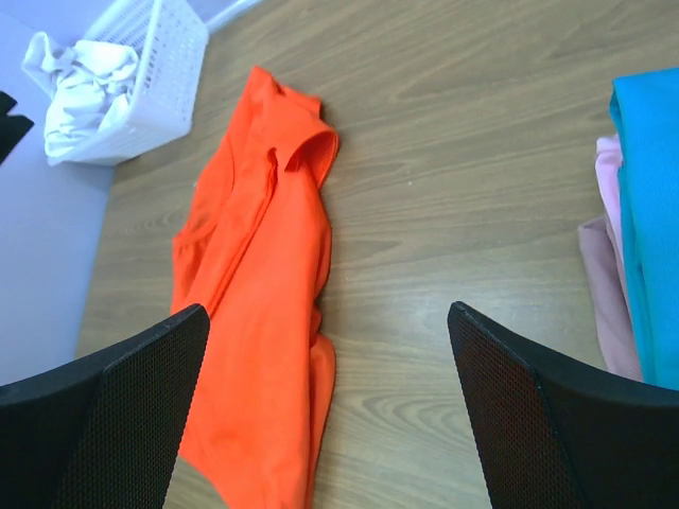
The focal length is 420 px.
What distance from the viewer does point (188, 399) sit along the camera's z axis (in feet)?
0.425

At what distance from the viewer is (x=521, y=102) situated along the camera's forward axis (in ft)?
1.032

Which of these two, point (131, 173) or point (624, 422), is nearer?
point (624, 422)

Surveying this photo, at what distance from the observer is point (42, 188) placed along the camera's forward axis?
764mm

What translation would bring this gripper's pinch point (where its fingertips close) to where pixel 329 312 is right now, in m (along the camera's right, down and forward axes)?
(-0.006, 0.032, 0.240)

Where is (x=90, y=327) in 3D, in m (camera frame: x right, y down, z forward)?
(-0.444, 0.124, 0.728)

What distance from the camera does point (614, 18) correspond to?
28.5 cm

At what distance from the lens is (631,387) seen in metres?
0.073

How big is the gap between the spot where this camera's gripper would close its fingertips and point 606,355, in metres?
0.188

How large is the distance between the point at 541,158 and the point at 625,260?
12.2 cm

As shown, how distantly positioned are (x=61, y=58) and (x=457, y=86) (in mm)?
748

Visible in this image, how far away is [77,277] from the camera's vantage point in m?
0.802

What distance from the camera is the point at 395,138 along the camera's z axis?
1.262 ft

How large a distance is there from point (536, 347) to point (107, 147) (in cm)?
75.5

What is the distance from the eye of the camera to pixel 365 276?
0.372m

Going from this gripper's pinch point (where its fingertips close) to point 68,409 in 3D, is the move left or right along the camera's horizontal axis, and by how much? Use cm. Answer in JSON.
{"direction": "left", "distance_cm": 4.3}

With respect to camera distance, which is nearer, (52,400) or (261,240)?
(52,400)

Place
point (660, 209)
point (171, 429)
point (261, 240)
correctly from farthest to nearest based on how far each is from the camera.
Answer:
1. point (261, 240)
2. point (660, 209)
3. point (171, 429)

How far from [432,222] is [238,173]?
28.3cm

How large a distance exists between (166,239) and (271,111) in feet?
0.956

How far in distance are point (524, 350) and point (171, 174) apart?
2.152ft

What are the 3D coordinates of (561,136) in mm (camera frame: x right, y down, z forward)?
(154, -85, 290)

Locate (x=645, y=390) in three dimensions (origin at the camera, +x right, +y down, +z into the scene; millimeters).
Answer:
(53, 23, 72)

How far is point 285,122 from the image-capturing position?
42.1 cm

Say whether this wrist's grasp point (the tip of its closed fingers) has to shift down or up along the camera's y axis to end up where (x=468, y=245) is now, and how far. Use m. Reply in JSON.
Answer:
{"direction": "up", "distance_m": 0.028}

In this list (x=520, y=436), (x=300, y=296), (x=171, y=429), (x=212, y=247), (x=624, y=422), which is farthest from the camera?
(x=212, y=247)

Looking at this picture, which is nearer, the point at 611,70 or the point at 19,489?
the point at 19,489
